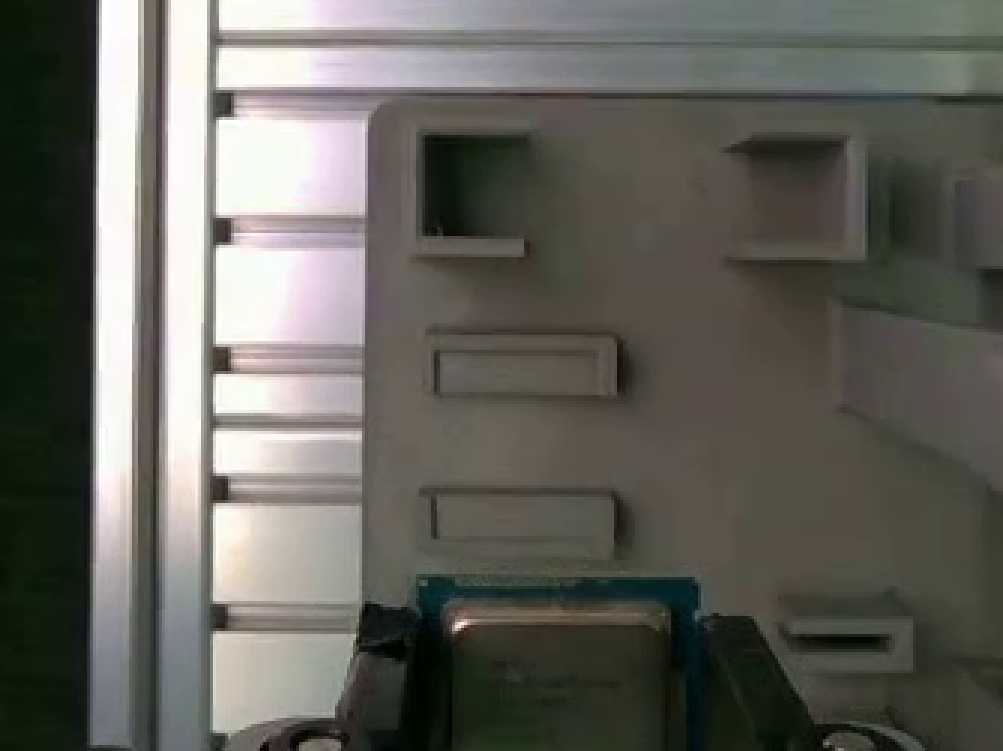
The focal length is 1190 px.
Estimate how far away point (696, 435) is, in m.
0.360
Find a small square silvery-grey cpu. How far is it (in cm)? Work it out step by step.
Pixel: (561, 695)
Edges: (451, 725), (673, 729)
Size in pixels = sqrt((673 - 451)^2 + (729 - 725)^2) = 222 px
True size: about 2.9 cm
Distance from the camera = focal length * true size / size in pixels = 1190 * 2.9 / 222 = 15.5 cm
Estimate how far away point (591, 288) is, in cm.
36.2
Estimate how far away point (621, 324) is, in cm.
36.1
